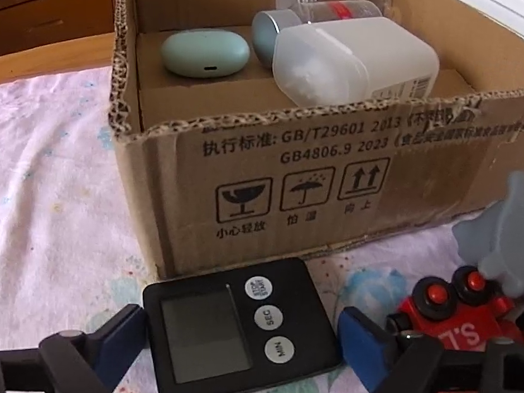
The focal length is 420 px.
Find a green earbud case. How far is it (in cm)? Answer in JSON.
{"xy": [205, 52], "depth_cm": 25.1}
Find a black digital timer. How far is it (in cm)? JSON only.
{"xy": [208, 336], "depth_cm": 14.8}
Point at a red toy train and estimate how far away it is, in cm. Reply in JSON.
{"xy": [465, 331], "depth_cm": 13.0}
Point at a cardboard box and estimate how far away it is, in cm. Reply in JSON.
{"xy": [303, 174], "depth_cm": 14.6}
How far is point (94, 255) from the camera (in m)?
0.182
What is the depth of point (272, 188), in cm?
14.7
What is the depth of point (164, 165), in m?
0.126
